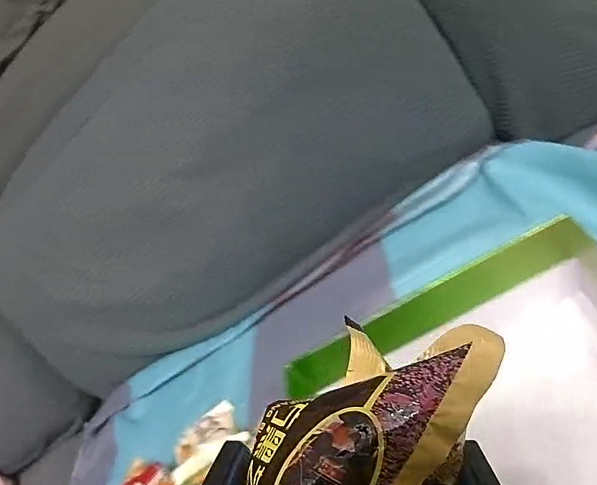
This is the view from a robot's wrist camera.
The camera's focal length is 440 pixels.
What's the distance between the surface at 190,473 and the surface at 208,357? about 19.3 centimeters
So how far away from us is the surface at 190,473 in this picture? about 30.9 centimeters
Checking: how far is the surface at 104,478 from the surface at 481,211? about 52.3 centimeters
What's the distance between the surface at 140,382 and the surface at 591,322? about 52.0 centimeters
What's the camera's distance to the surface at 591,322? about 22.9 centimeters
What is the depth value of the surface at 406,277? about 37.2 centimeters
